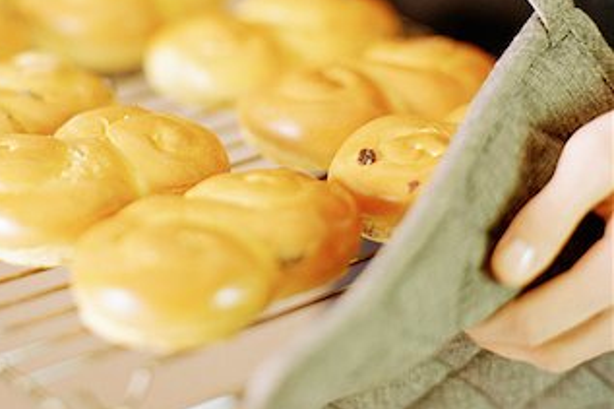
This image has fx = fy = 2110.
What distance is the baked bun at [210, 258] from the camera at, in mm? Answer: It's roughly 723 millimeters from the lens.
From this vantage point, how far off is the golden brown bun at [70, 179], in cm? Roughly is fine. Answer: 79 centimeters.
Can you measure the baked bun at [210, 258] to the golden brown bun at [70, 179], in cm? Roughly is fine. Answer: Looks like 9 centimeters.
